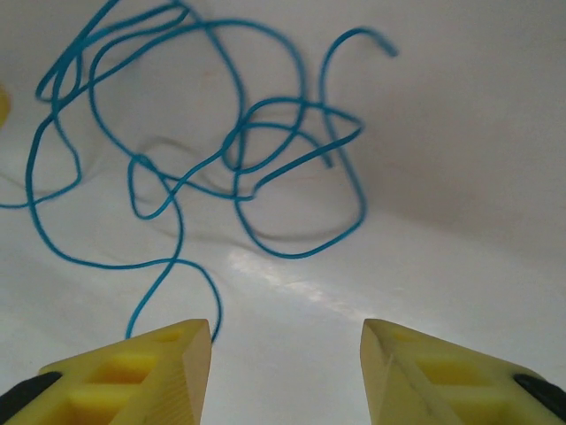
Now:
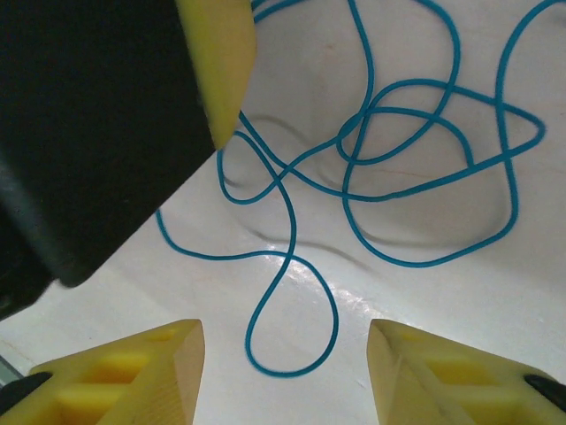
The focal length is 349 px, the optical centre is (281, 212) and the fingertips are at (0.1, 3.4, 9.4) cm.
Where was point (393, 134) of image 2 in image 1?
[266, 145]
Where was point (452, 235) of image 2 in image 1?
[323, 227]
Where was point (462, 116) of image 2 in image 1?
[315, 127]
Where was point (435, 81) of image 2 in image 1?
[290, 97]
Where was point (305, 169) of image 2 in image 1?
[198, 180]
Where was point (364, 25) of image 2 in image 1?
[229, 54]
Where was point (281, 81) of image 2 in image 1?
[169, 107]
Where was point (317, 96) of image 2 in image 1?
[200, 117]
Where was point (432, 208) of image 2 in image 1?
[305, 205]
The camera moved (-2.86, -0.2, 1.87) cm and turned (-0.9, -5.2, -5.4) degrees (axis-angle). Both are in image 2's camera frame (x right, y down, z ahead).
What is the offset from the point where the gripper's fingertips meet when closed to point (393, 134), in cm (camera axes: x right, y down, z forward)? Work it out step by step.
In image 1: (266, 145)
Lens distortion: small
Without the rotation = (266, 145) rotated by (0.9, 5.2, 5.4) degrees = (304, 140)
Shift in x = 304 - 393 = -89 px
Pixels from centre = 304 - 281 = 23 px
Depth = (focal length * move right - pixels from centre * move ahead) / shift = (349 * (-2.86) - 23 * 1.87) / (-89) = (-998.14 - 43.01) / (-89) = -1041.15 / (-89) = 11.7 cm
Right of the camera = (x - centre x) * depth / focal length = (393 - 281) * 11.7 / 349 = 3.8 cm
Down from the camera = (y - centre y) * depth / focal length = (134 - 212) * 11.7 / 349 = -2.6 cm
Offset = (right, down, depth) - fingertips = (3.8, -2.6, 11.7) - (0.1, 3.4, 9.4) = (3.7, -6.0, 2.3) cm
If I closed now, would that point be between the fingertips? no
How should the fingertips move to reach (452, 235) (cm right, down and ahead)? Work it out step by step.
In image 1: (323, 227)
Lens distortion: small
Without the rotation = (323, 227) rotated by (0.9, 5.2, 5.4) degrees = (354, 227)
Shift in x = 354 - 452 = -98 px
Pixels from centre = 354 - 281 = 73 px
Depth = (focal length * move right - pixels from centre * move ahead) / shift = (349 * (-2.86) - 73 * 1.87) / (-98) = (-998.14 - 136.51) / (-98) = -1134.65 / (-98) = 11.6 cm
Right of the camera = (x - centre x) * depth / focal length = (452 - 281) * 11.6 / 349 = 5.7 cm
Down from the camera = (y - centre y) * depth / focal length = (235 - 212) * 11.6 / 349 = 0.8 cm
Offset = (right, down, depth) - fingertips = (5.7, 0.8, 11.6) - (0.1, 3.4, 9.4) = (5.6, -2.6, 2.2) cm
If I closed now, would that point be between the fingertips? no
